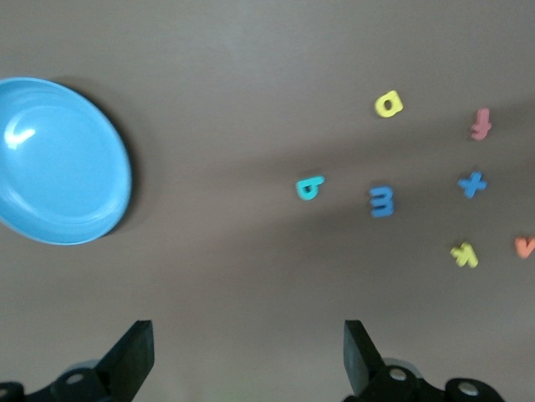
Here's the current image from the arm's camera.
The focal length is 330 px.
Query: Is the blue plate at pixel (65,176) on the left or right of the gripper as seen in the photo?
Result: Left.
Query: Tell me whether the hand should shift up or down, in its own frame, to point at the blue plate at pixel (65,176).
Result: Up.
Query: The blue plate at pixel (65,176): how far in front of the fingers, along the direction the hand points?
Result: 23.9 cm.
